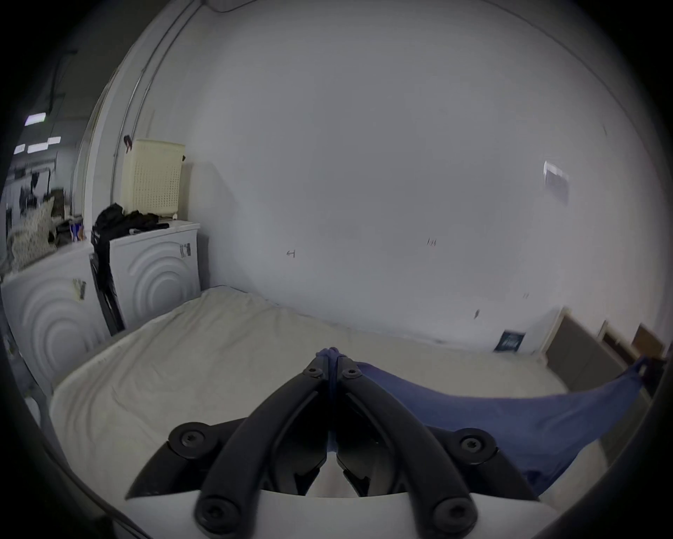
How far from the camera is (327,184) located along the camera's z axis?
2.839ft

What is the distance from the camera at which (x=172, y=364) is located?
0.455 m

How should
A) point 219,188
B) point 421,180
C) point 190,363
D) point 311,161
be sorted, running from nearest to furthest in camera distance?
point 190,363
point 421,180
point 311,161
point 219,188

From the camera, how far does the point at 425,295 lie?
889mm

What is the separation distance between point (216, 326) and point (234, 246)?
1.772 ft

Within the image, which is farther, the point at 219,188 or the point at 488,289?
the point at 219,188

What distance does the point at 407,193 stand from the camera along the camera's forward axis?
792mm

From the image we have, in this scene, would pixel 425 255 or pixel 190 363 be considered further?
pixel 425 255

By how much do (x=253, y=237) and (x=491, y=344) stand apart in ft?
4.818

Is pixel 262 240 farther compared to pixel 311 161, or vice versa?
pixel 262 240

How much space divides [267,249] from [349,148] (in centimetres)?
65.3

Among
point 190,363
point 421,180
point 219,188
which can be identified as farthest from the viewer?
point 219,188

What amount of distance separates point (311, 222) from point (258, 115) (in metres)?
0.717

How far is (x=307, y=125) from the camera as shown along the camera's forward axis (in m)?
0.804

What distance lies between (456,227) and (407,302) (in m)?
0.420

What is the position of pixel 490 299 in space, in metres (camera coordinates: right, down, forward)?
(0.770, 0.144, 0.807)

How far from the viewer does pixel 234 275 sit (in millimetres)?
1135

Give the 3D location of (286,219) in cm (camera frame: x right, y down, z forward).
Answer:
(-25.2, -25.7, 95.7)

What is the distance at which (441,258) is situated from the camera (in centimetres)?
82.7

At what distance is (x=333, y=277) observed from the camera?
38.46 inches

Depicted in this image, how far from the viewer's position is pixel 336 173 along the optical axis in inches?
33.15

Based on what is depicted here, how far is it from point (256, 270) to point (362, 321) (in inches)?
25.70

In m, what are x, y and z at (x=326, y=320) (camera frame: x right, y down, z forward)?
(-0.056, 0.257, 1.010)
